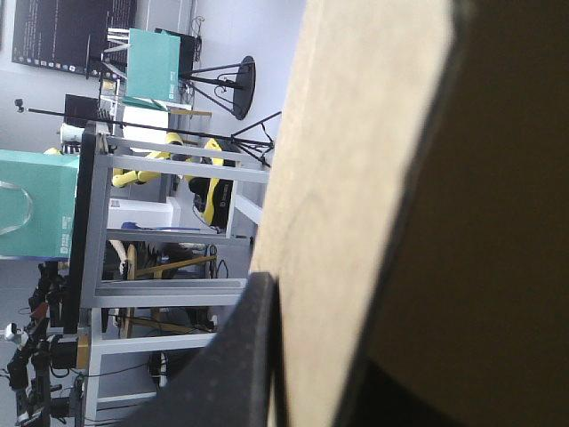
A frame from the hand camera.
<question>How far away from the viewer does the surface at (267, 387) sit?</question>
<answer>Around 2.7 inches.</answer>
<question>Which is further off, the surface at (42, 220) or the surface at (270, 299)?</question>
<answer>The surface at (42, 220).</answer>
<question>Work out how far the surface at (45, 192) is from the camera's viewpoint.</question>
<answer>Around 55.3 inches.</answer>
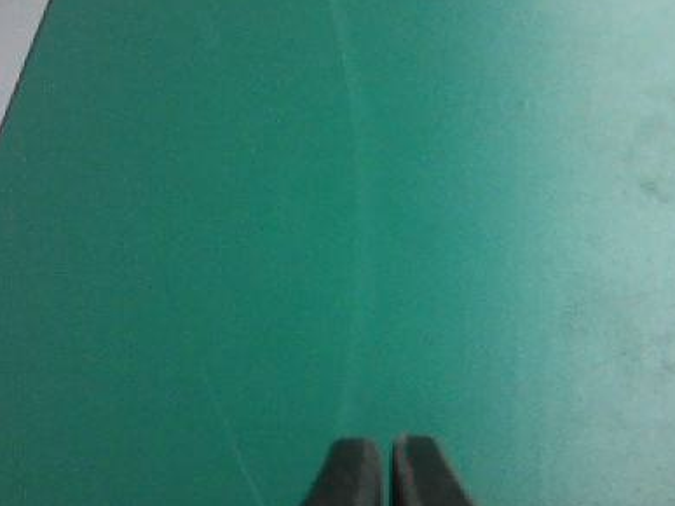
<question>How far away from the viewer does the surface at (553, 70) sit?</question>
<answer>Around 15.9 inches.</answer>
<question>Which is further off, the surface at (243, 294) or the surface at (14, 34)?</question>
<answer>The surface at (14, 34).</answer>
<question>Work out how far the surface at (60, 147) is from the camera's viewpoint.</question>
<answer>Around 17.6 inches.</answer>
